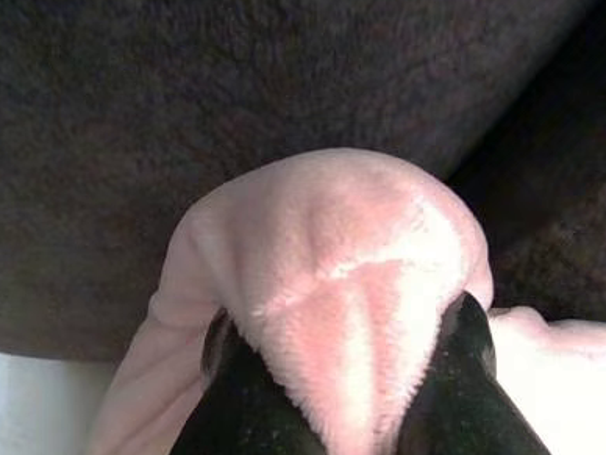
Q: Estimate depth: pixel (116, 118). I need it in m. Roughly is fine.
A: 0.11
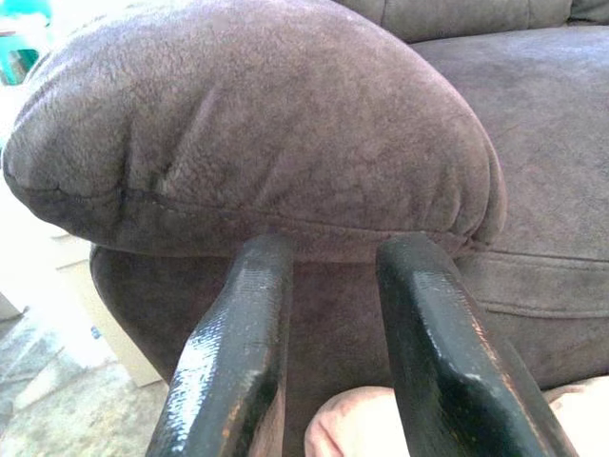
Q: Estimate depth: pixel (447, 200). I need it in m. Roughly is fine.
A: 0.18
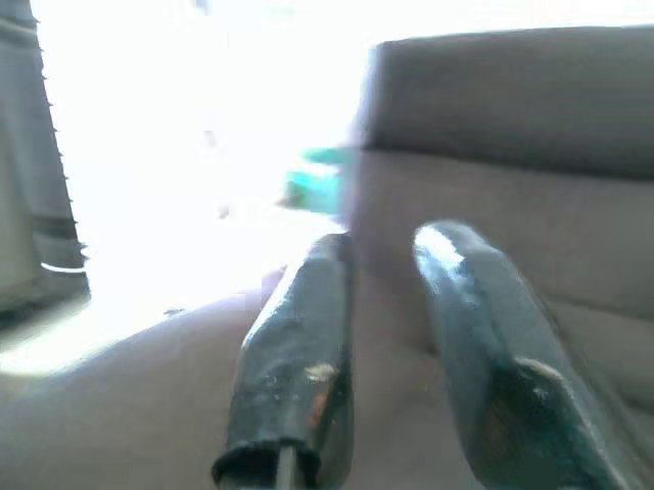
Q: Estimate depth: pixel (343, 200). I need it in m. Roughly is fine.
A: 0.82
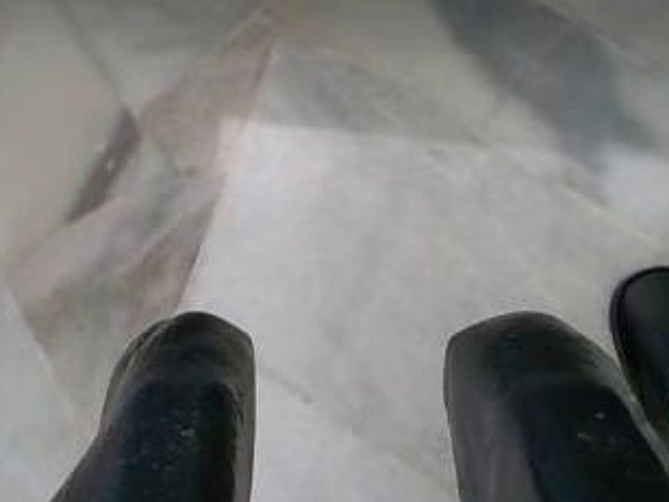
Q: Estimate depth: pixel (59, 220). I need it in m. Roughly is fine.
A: 0.69
